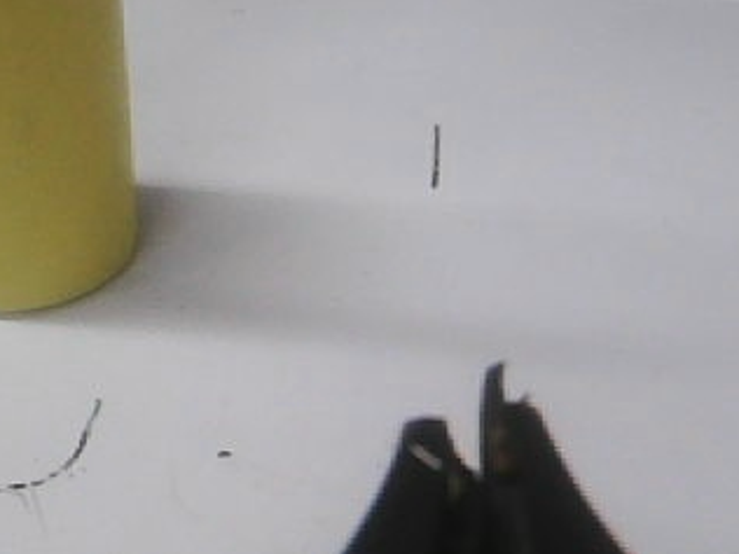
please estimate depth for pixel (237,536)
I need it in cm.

Depth: 27.4 centimeters.

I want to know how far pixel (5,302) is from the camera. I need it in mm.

About 318 millimeters from the camera.

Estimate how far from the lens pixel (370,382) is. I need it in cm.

That's 31.2 centimeters.

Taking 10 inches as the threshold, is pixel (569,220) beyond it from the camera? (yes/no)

Yes

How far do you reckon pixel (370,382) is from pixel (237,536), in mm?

It comes to 58 millimeters.

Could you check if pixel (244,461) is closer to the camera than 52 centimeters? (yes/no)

Yes

